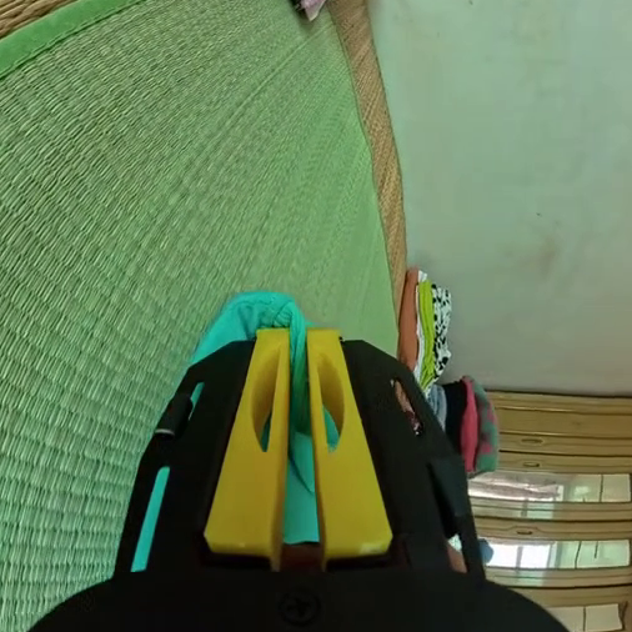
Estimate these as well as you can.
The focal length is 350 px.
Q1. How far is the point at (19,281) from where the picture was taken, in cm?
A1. 10 centimetres

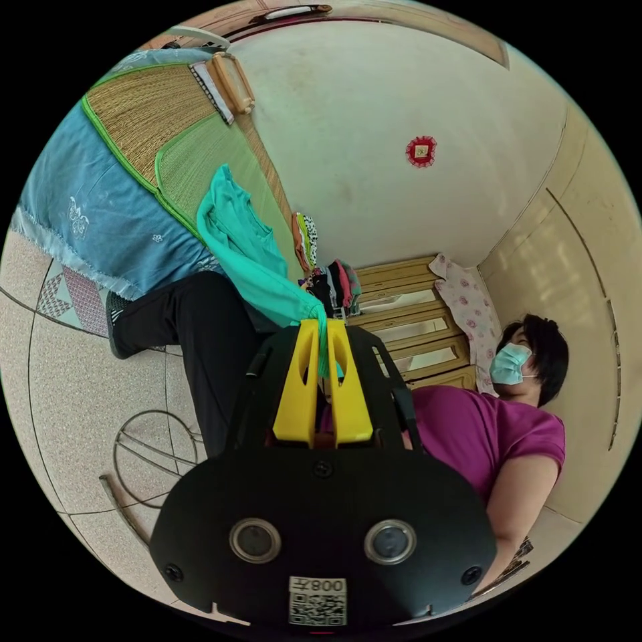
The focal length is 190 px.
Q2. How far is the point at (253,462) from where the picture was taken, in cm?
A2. 5 centimetres

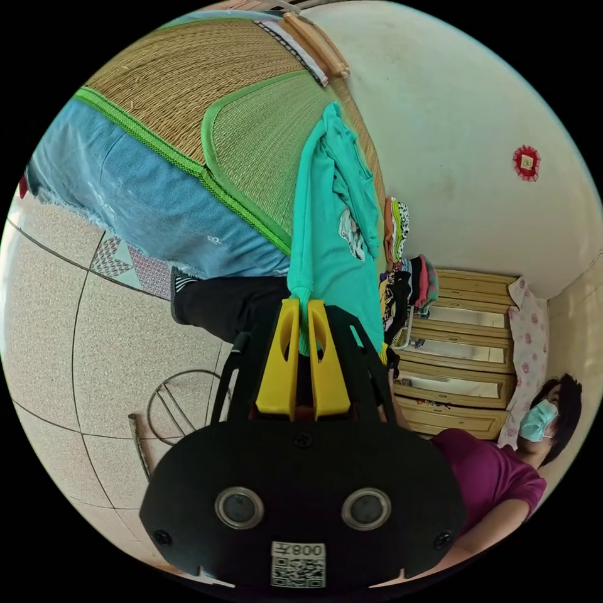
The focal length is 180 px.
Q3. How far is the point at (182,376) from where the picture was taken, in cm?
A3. 70 centimetres

